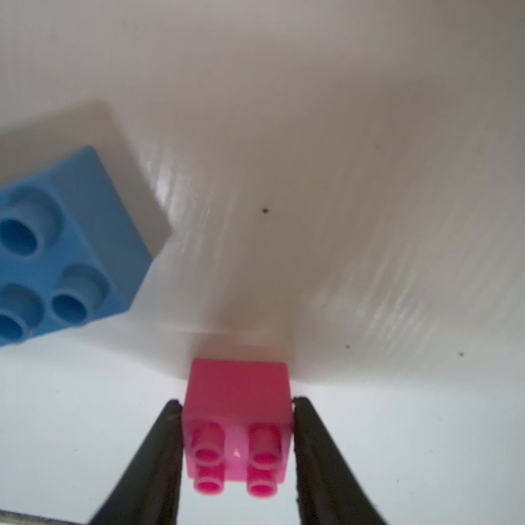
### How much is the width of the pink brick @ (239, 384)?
About 1.2 inches across.

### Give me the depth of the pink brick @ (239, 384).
The depth is 3.6 inches.

